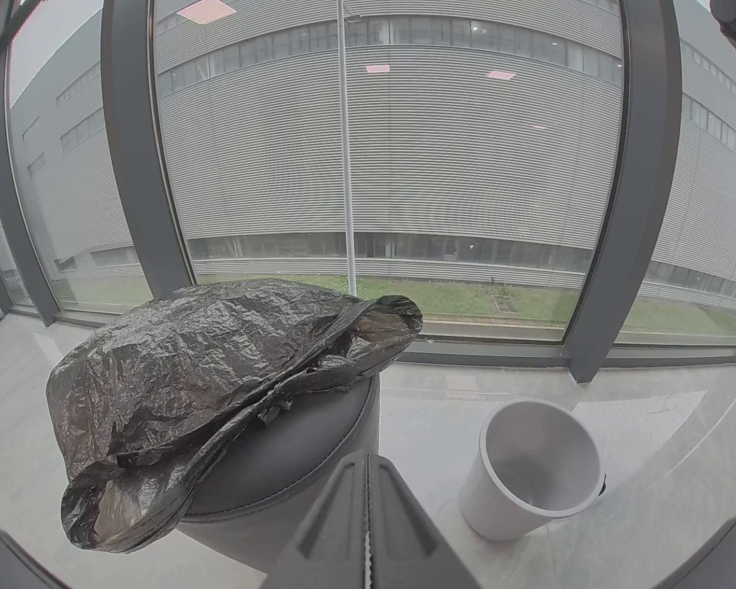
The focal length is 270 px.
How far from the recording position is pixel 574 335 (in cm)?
79.5

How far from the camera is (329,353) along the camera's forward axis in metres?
0.213

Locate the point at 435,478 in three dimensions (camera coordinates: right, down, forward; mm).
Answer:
(160, 425, 531)

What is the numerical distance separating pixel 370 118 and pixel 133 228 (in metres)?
0.788

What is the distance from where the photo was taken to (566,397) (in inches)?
27.59

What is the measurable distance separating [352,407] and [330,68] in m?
0.786

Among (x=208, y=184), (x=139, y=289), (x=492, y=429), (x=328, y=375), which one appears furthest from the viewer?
(x=139, y=289)

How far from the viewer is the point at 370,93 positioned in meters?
0.607

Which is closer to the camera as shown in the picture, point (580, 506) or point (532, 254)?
point (580, 506)

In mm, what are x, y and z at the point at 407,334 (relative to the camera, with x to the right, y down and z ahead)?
(38, 39, 259)

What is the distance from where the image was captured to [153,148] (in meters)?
0.674

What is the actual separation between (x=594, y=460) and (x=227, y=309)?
58.6 centimetres

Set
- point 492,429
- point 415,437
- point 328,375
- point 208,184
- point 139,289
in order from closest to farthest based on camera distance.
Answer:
point 328,375, point 492,429, point 415,437, point 208,184, point 139,289

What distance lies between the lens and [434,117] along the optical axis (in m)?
0.618

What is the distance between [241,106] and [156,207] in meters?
0.431

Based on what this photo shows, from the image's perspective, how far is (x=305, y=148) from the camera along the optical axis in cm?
69.1

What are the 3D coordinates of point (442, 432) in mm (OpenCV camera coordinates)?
(200, 362, 641)

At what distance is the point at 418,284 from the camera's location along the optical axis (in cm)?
84.5

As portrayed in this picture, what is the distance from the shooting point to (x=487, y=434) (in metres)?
0.412

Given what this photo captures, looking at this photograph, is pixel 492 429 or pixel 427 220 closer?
pixel 492 429

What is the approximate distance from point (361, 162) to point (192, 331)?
64.5 cm

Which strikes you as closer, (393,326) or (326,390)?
(326,390)

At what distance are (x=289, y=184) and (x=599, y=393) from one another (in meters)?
1.196
